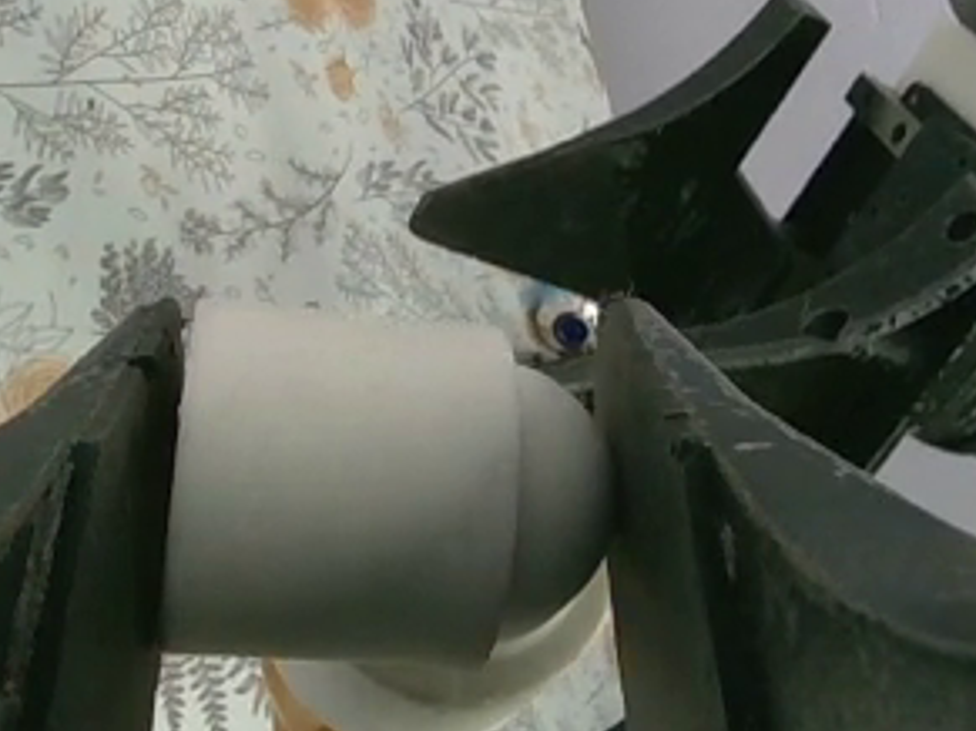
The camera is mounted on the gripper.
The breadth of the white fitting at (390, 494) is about 41 mm.
